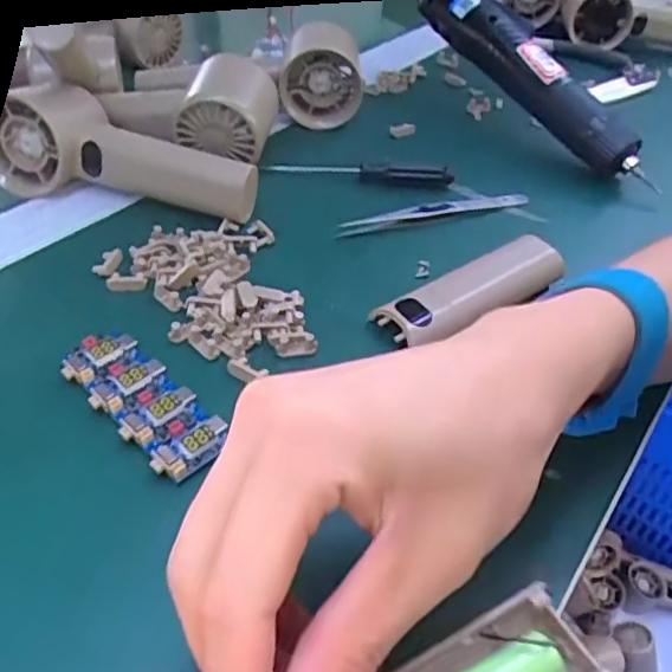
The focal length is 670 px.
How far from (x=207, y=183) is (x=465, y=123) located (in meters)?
0.23

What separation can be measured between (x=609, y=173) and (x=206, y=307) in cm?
29.4

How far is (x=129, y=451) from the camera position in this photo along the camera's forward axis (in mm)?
267

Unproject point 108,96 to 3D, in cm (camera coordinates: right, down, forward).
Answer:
(-15.2, -16.0, 44.4)

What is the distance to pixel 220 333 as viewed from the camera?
0.31m

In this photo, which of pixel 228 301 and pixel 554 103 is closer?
pixel 228 301

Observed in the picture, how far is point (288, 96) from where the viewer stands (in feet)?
1.51

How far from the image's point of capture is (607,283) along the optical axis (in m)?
0.22

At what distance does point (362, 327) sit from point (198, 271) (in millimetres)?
88

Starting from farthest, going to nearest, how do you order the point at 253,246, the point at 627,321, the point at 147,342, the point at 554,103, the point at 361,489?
1. the point at 554,103
2. the point at 253,246
3. the point at 147,342
4. the point at 627,321
5. the point at 361,489

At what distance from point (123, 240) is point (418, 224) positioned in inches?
6.55

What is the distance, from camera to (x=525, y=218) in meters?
0.41

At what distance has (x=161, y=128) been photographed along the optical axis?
15.72 inches

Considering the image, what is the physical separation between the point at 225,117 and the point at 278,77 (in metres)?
0.08

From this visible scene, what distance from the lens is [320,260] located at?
0.36 metres

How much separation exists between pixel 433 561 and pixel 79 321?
8.52 inches

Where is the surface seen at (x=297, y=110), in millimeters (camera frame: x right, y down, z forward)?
(-27, -159, 469)

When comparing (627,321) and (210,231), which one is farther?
(210,231)

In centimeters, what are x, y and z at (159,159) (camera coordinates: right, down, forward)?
(-9.9, -9.9, 37.3)

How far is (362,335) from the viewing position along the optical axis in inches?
12.82

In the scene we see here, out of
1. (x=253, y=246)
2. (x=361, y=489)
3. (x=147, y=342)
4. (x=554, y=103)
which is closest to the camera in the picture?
(x=361, y=489)

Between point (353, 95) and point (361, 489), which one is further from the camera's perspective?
point (353, 95)

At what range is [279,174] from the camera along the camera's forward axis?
1.382ft
